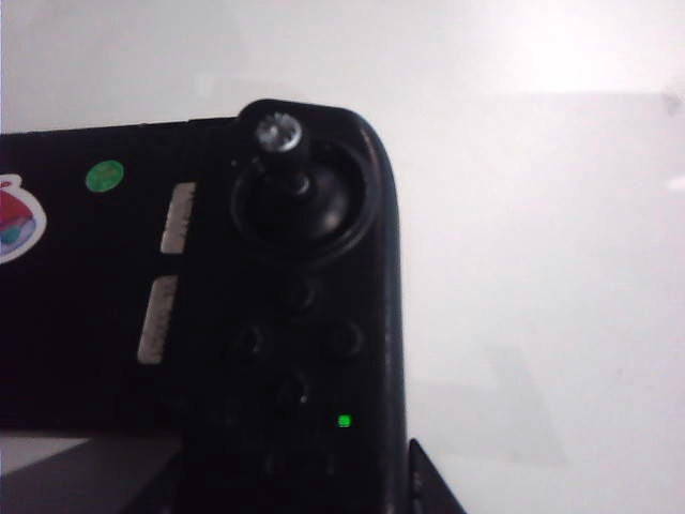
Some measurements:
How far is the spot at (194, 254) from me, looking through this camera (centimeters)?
10.7 cm
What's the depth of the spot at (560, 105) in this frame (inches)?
6.0 in
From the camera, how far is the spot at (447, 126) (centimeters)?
15.4 cm
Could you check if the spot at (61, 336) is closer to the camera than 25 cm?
Yes
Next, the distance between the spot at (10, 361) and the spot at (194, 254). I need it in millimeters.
46 mm
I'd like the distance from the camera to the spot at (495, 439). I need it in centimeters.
11.2 cm
